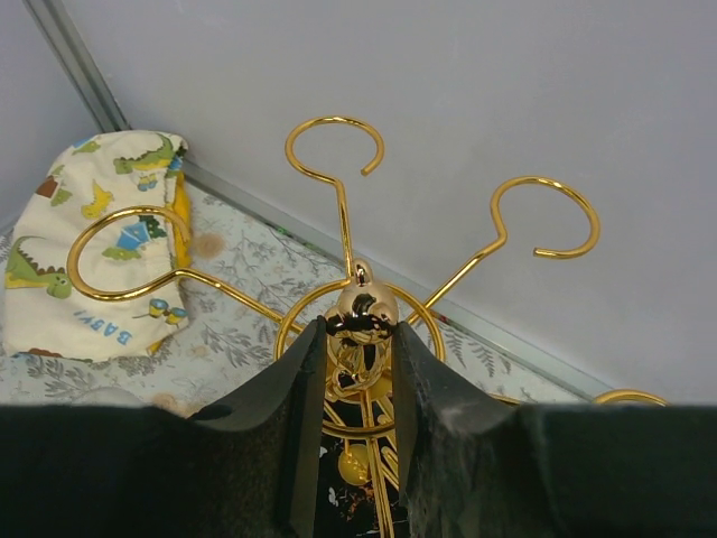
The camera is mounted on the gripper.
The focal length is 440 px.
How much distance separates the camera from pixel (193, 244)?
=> 0.551 meters.
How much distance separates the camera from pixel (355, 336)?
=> 0.144 meters.
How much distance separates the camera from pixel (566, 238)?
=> 0.363 meters.
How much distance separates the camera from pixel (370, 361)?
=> 0.154 meters.
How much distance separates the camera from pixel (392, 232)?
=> 0.500 meters.
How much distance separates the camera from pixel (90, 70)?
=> 0.586 meters.
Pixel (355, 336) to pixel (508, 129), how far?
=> 0.239 meters.
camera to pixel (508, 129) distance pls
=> 0.316 meters.
